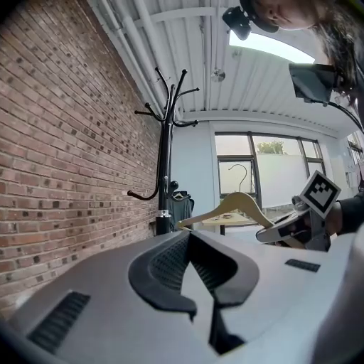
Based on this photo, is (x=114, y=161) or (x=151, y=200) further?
(x=151, y=200)

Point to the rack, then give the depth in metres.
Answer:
(165, 142), 0.412 metres

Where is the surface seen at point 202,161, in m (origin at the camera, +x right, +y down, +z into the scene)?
(0.416, -0.421, 2.080)

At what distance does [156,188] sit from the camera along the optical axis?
37.4 cm

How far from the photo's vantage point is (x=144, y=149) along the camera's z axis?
1.521 metres

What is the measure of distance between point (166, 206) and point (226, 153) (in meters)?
2.389

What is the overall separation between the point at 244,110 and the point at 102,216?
311.8cm

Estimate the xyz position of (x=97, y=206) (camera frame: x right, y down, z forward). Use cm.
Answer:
(-68.1, 19.1, 73.2)

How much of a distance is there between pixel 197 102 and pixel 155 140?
3.982 feet

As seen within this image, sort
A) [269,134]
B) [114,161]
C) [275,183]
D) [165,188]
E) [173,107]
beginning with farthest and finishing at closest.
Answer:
[269,134]
[275,183]
[114,161]
[173,107]
[165,188]

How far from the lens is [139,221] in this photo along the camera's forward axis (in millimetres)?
1359

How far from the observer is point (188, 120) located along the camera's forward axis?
2.158 meters

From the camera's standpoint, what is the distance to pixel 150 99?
55.81 inches

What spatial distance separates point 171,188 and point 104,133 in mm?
944

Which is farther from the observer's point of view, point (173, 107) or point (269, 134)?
point (269, 134)

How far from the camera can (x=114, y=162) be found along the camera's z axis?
942 mm

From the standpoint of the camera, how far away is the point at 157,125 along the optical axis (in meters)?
2.008

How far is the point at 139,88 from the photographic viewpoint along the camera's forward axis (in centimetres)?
120.9

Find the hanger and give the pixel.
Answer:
(236, 206)
